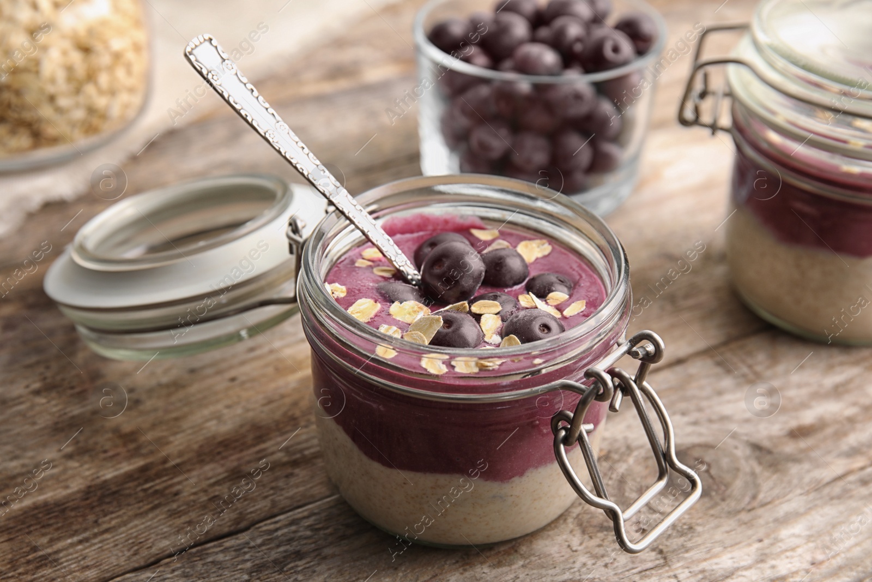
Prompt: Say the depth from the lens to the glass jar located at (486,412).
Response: ~13.1 inches

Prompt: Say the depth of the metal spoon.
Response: ~13.9 inches

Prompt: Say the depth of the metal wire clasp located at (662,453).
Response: ~13.6 inches

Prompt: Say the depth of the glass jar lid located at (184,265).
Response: ~16.2 inches

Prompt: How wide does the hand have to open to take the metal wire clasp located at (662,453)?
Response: ~1.2 inches

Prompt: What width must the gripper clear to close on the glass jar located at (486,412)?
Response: ~3.9 inches

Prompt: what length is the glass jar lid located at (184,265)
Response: ~3.6 inches

